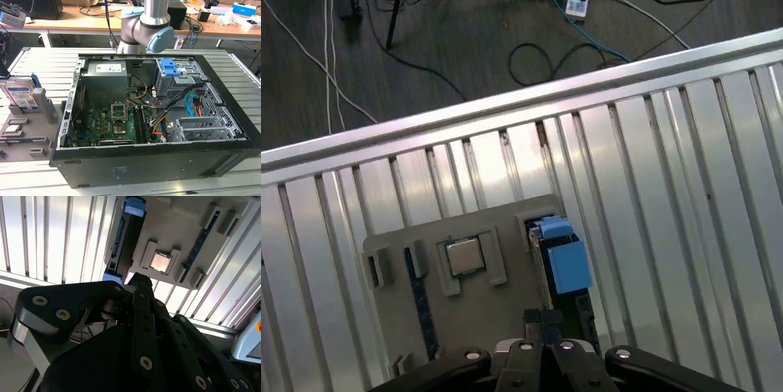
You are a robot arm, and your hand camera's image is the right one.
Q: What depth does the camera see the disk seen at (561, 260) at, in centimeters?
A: Approximately 18.1 centimeters.
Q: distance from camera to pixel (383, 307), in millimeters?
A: 328 millimeters or so.
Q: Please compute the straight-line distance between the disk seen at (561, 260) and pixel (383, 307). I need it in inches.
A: The distance is about 9.2 inches.
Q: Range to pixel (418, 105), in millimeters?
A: 1184 millimeters from the camera.
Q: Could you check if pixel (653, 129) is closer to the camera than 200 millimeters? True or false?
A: False.
